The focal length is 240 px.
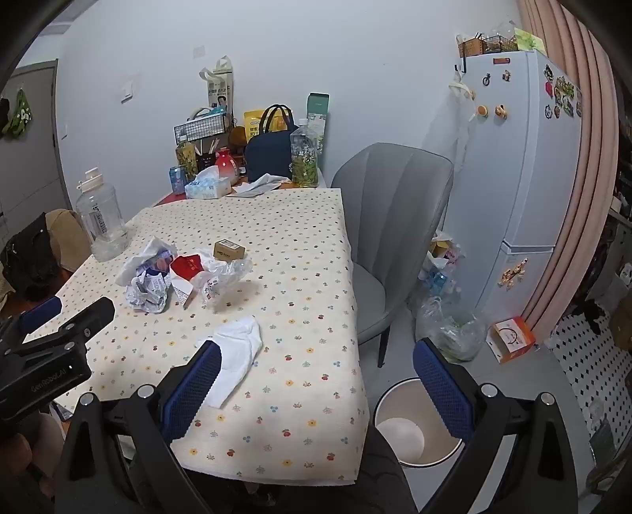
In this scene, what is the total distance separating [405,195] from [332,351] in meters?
0.607

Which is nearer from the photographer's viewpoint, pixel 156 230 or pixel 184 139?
pixel 156 230

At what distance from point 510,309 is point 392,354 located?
0.724 meters

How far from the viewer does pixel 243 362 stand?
0.796 feet

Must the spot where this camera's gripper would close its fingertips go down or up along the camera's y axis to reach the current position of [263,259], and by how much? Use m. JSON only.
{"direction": "up", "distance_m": 0.057}

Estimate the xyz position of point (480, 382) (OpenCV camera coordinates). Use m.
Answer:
(0.791, 0.538, 0.882)

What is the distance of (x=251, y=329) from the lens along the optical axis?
27.9 centimetres

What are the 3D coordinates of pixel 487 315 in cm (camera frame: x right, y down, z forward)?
(87.3, 22.4, 99.8)

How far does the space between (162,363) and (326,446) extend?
0.212 m

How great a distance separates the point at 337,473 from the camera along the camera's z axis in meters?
0.154

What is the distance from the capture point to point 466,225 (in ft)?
3.473

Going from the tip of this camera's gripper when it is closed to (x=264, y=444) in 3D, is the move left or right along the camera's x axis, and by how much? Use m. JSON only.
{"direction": "left", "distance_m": 0.048}

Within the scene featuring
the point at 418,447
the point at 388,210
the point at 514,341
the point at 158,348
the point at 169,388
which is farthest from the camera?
the point at 514,341

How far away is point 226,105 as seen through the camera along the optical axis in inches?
33.74

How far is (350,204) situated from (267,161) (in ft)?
1.118

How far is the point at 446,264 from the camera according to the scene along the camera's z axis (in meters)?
1.072

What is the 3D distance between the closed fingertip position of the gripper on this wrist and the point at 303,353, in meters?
0.147

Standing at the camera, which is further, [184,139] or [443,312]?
[443,312]

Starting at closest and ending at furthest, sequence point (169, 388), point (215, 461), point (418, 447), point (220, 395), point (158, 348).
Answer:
point (169, 388) → point (215, 461) → point (220, 395) → point (158, 348) → point (418, 447)

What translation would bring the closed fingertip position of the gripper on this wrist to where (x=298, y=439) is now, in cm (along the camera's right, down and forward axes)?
(-1.7, 11.6, 5.3)

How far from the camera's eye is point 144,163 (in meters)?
1.015

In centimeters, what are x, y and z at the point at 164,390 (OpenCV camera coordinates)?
(-5.3, 4.2, 6.6)

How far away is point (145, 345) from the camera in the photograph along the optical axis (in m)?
0.258

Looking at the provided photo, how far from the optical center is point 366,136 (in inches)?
40.82

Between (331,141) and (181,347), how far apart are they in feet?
3.595

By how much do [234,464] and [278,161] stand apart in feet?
2.745

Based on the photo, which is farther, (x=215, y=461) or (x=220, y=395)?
(x=220, y=395)
